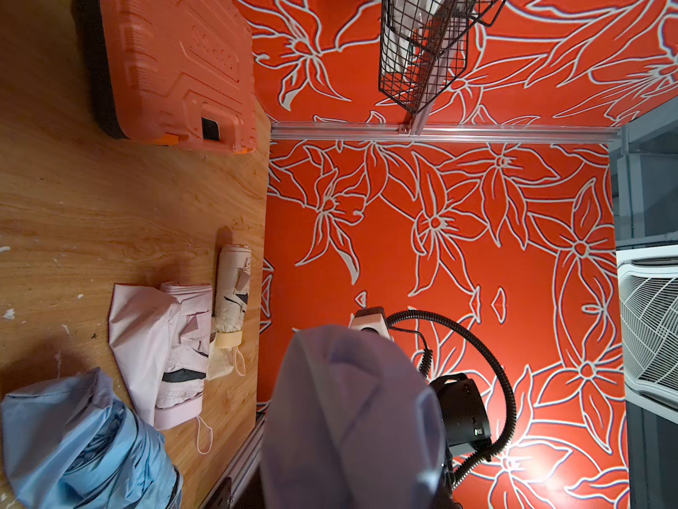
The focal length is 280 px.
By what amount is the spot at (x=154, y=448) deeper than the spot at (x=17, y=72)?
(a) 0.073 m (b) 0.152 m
(a)
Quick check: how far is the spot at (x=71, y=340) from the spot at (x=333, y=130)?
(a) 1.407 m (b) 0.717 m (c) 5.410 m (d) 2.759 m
(b)
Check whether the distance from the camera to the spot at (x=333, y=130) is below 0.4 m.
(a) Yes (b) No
(b)
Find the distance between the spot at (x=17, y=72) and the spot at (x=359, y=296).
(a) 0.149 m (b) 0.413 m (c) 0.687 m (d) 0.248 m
(c)
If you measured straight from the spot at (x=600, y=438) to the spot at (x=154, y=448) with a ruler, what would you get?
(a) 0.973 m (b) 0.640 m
(a)
